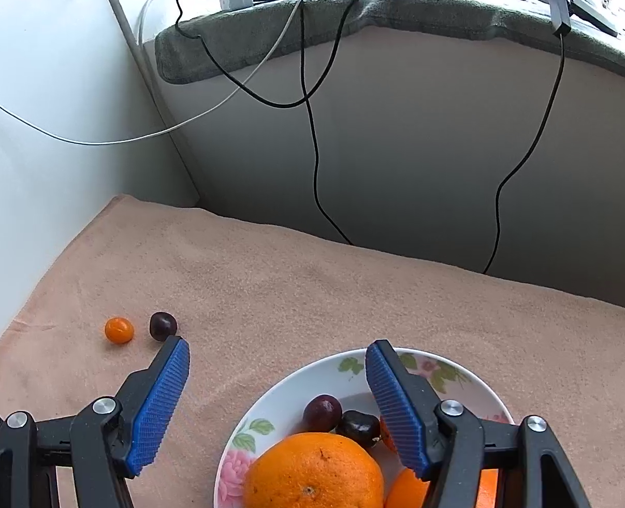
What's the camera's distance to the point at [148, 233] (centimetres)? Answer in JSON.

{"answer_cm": 33.8}

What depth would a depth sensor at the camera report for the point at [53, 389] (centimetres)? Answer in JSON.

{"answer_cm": 21.6}

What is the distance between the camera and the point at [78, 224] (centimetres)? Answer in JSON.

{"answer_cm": 35.4}

